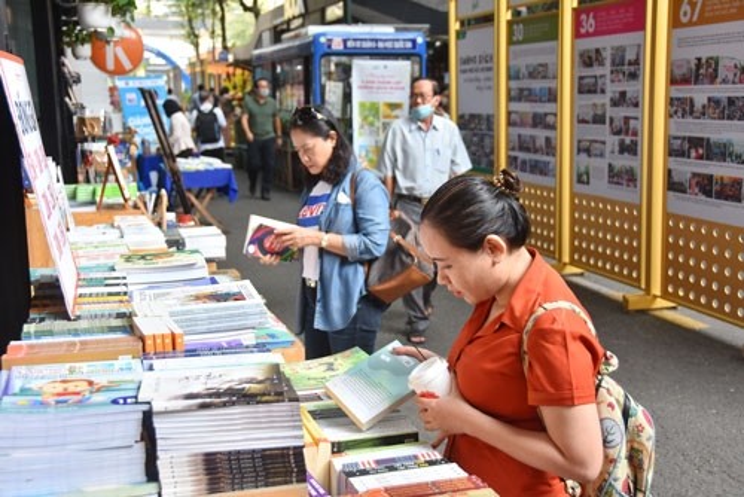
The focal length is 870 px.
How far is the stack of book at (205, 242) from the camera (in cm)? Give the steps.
Edges: (184, 242), (226, 242)
True size ≈ 20.1 cm
Size in pixels = 226 - 184 = 42 px
Distance from the camera = focal length · true size / size in pixels = 870 · 20.1 / 42 = 416.4 cm
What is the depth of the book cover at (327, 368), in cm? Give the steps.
Edges: (283, 374), (368, 355)
True size ≈ 23.4 cm
Size in pixels = √((368 - 283)² + (374 - 355)²) = 87 px
Distance from the camera = focal length · true size / size in pixels = 870 · 23.4 / 87 = 234.0 cm
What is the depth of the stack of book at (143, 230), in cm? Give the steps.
Edges: (114, 217), (166, 248)
True size ≈ 28.7 cm
Size in pixels = √((166 - 114)² + (248 - 217)²) = 61 px
Distance from the camera = focal length · true size / size in pixels = 870 · 28.7 / 61 = 409.3 cm
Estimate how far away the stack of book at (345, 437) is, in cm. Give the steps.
Edges: (305, 439), (419, 439)
True size ≈ 25.0 cm
Size in pixels = 419 - 305 = 114 px
Distance from the camera = focal length · true size / size in pixels = 870 · 25.0 / 114 = 190.8 cm
